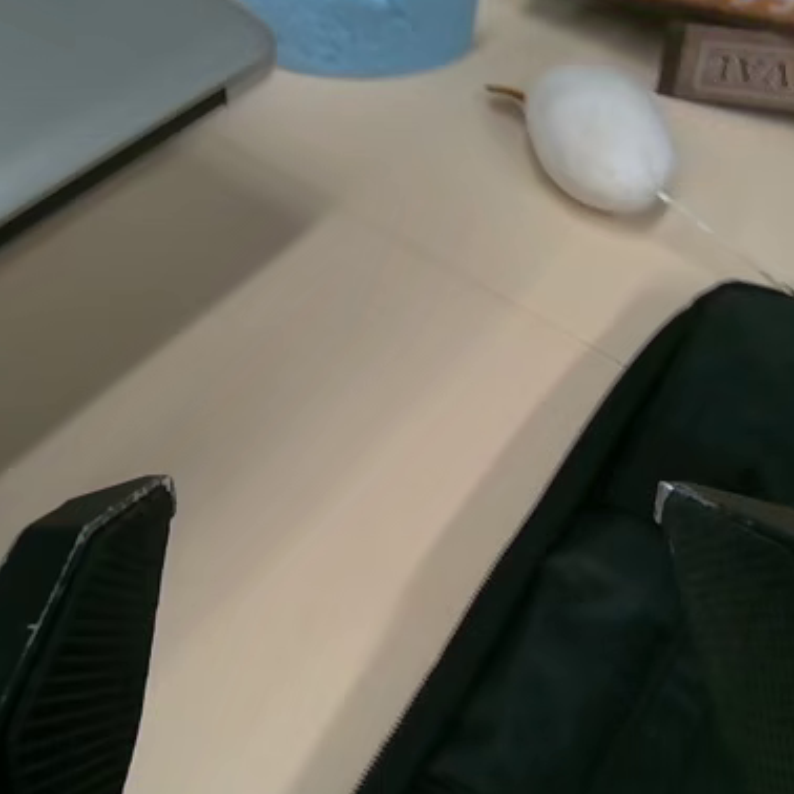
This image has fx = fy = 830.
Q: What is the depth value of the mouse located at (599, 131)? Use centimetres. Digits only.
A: 37.4
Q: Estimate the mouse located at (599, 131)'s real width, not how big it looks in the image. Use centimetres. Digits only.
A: 6.1
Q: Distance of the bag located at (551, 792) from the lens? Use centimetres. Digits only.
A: 20.5
